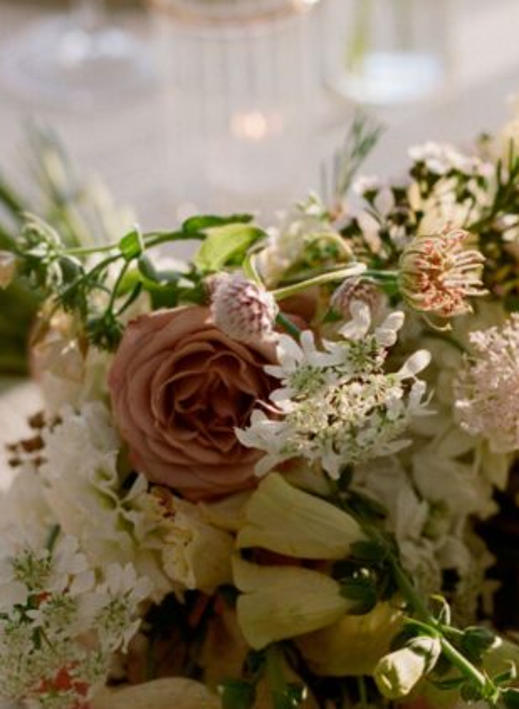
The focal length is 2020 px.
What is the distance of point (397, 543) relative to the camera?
0.78 meters

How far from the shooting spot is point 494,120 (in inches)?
51.3

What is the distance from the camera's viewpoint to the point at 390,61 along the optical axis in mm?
1363

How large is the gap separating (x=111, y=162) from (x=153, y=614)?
1.75 ft

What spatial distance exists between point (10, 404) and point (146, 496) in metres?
0.34

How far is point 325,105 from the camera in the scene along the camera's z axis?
4.47 feet

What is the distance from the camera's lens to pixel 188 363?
2.47 feet

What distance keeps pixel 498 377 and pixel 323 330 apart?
0.07m

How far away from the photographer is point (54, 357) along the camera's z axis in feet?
2.72

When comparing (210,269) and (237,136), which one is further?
(237,136)

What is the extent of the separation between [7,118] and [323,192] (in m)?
0.36

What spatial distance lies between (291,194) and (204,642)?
0.51m

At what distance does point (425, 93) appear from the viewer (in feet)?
4.41

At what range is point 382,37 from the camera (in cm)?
136

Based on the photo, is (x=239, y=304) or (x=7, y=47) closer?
(x=239, y=304)

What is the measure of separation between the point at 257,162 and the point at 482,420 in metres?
0.55

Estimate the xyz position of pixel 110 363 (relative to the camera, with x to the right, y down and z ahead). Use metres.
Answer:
(-0.06, 0.00, 0.80)

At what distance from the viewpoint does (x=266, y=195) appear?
4.16ft

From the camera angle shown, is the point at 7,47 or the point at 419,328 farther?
the point at 7,47

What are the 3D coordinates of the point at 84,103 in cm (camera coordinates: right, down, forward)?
(-12, -17, 136)

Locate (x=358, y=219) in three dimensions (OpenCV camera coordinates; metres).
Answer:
(0.04, -0.06, 0.87)
